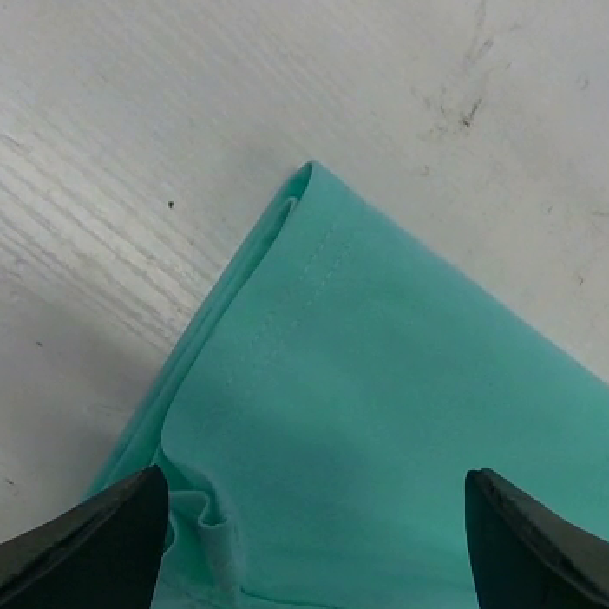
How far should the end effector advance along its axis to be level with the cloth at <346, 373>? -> 0.053 meters
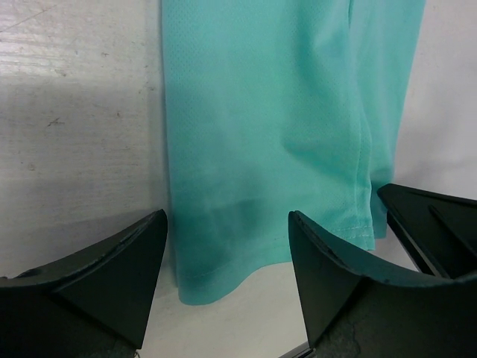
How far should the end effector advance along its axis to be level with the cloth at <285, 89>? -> 0.068 meters
